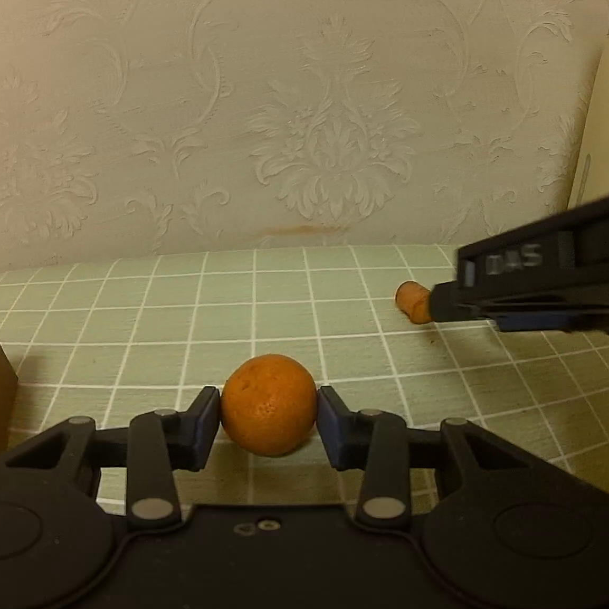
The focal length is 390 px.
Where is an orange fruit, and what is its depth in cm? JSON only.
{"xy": [268, 398], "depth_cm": 12.8}
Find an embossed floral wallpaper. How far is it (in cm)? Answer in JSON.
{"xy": [57, 103], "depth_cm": 25.4}
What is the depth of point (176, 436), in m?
0.100
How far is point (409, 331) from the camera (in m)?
0.221
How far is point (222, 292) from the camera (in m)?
0.262
